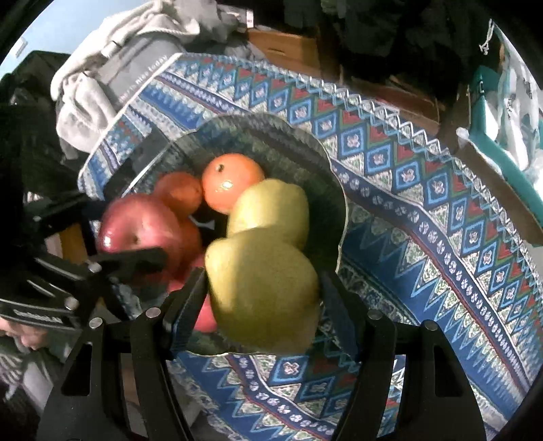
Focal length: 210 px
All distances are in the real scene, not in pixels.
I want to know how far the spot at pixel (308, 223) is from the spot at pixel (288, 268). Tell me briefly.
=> approx 2.7 in
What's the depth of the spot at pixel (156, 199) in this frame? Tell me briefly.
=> About 5.3 in.
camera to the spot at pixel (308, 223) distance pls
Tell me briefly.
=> Its depth is about 6.4 in.
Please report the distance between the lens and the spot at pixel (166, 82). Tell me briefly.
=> The depth is 12.6 in.
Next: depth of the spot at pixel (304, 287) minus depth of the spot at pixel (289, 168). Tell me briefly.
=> -4.7 in.
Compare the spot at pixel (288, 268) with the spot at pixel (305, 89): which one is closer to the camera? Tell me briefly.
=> Going with the spot at pixel (288, 268).
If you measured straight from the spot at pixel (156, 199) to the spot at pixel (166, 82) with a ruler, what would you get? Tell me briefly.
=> Straight line: 13.4 in.
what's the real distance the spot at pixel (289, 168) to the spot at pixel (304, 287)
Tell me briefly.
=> 5.9 in
